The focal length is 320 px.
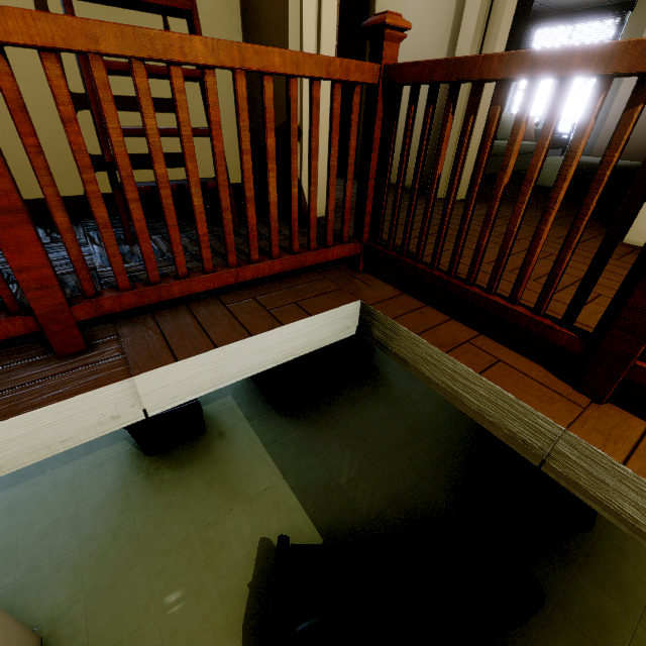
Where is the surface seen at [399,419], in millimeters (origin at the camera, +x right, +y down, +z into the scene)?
(1128, 1427, 4781)

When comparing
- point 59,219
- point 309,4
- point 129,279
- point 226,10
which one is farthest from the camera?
point 226,10

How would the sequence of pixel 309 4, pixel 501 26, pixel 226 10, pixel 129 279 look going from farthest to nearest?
1. pixel 501 26
2. pixel 226 10
3. pixel 309 4
4. pixel 129 279

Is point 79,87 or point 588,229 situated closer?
point 79,87

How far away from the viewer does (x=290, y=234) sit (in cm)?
150

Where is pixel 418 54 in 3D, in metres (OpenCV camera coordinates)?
(1.02, -2.87, 3.44)

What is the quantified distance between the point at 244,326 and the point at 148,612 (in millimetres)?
3202

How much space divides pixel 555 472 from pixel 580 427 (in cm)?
18

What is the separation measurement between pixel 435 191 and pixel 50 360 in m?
1.58

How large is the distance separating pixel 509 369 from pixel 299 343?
2.75 feet

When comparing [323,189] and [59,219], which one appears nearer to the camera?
[59,219]

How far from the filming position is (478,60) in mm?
1050

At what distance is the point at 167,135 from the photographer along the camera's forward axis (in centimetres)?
194

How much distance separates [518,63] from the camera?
3.18ft

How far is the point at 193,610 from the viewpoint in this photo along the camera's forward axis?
2.88 meters

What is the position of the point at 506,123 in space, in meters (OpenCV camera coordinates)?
(2.93, -3.19, 5.17)

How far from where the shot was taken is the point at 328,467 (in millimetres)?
4086

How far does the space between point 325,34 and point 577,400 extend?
256cm

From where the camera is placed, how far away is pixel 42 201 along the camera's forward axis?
227cm

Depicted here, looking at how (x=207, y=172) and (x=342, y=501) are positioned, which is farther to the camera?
(x=342, y=501)

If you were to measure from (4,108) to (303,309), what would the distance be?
2.29 meters

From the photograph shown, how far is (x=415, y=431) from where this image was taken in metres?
4.61

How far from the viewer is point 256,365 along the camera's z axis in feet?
4.52
